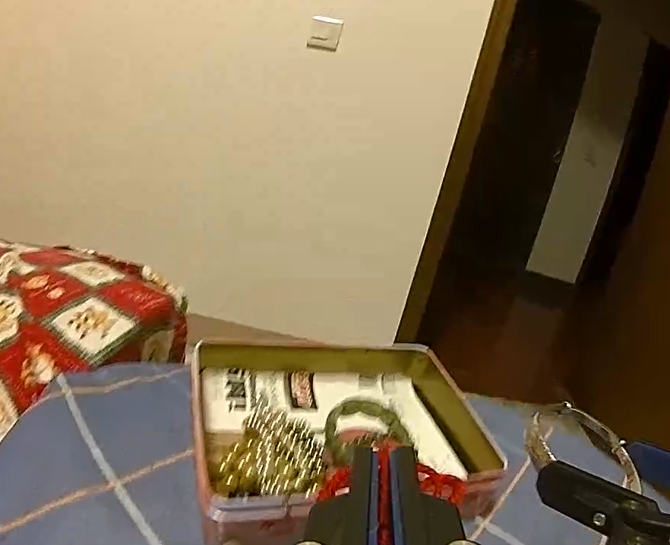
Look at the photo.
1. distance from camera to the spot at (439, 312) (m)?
Roughly 2.26 meters.
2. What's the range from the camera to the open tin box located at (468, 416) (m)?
Roughly 0.33 meters.
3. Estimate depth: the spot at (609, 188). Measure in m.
Roughly 2.85 meters.
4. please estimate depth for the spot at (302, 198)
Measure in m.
Roughly 1.38 meters.
